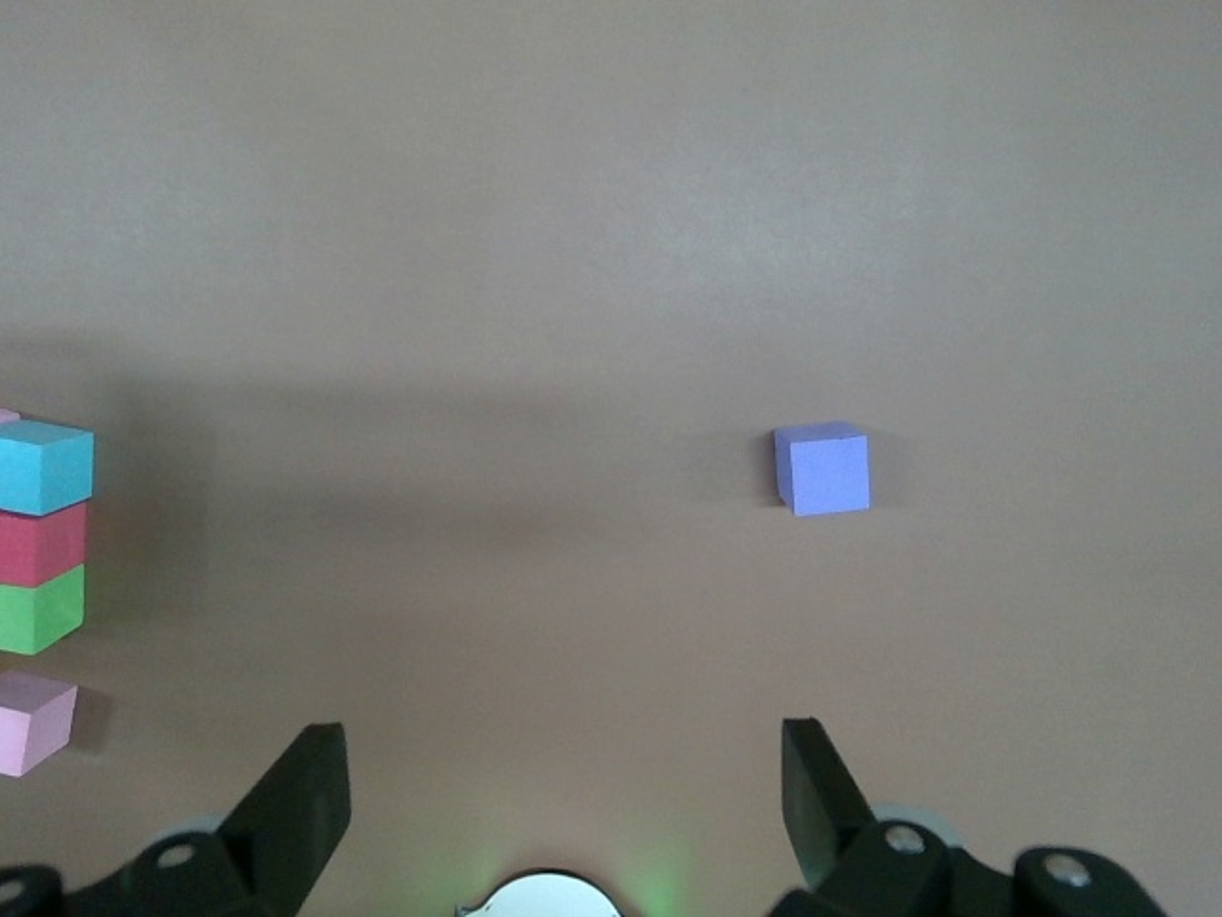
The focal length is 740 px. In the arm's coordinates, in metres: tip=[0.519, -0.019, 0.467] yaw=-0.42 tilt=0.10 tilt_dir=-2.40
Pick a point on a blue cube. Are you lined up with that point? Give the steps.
Blue cube: at (821, 457)
Going straight down, the gripper lands at: (619, 417)
Offset right in the picture ≈ 0.157 m
Offset up in the picture ≈ -0.024 m
Picture right, in the arm's axes = (cos(yaw), sin(yaw)) = (cos(-0.42), sin(-0.42)) = (0.913, -0.408)
Picture up, in the arm's axes = (-sin(yaw), cos(yaw)) = (0.408, 0.913)
Move = offset right × picture right + offset up × picture up = 0.157 × (0.913, -0.408) + (-0.024) × (0.408, 0.913) = (0.134, -0.086) m
New position = tip + move = (0.519, -0.019) + (0.134, -0.086) = (0.653, -0.105) m
Distance to move = √(0.134² + (-0.086)²) = 0.159 m
Lined up (within 0.02 m)? 0.159 ≥ 0.02, so no
